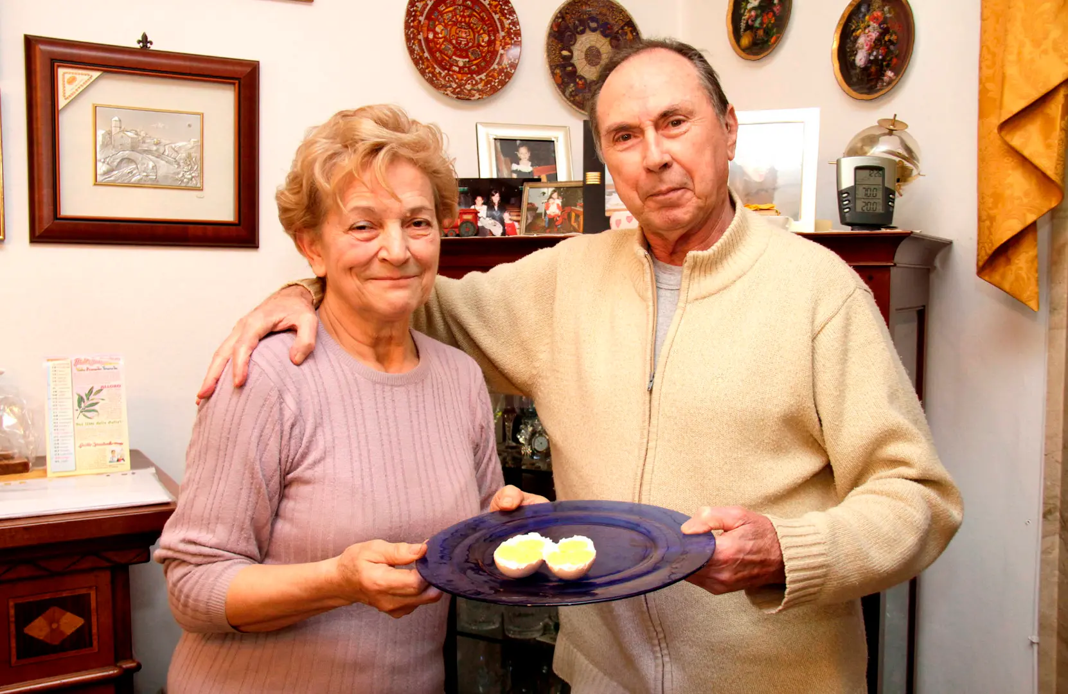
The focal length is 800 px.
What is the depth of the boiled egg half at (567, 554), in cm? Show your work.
Endpoints: (544, 556), (595, 556)
True size ~ 7.6 cm
Size in the image = 595 - 544 = 51 px
Depth = focal length * true size / size in the image = 800 * 7.6 / 51 = 119.2 cm
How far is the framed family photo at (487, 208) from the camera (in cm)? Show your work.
Endpoints: (457, 181), (535, 181)
True size ~ 24.7 cm
Size in the image = 535 - 457 = 78 px
Depth = focal length * true size / size in the image = 800 * 24.7 / 78 = 253.3 cm
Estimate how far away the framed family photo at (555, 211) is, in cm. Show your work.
Endpoints: (521, 207), (583, 207)
True size ~ 19.3 cm
Size in the image = 583 - 521 = 62 px
Depth = focal length * true size / size in the image = 800 * 19.3 / 62 = 249.0 cm
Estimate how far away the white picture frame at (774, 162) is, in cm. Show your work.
Endpoints: (795, 108), (796, 231)
True size ~ 34.9 cm
Size in the image = sqrt((796 - 795)**2 + (231 - 108)**2) = 123 px
Depth = focal length * true size / size in the image = 800 * 34.9 / 123 = 227.0 cm
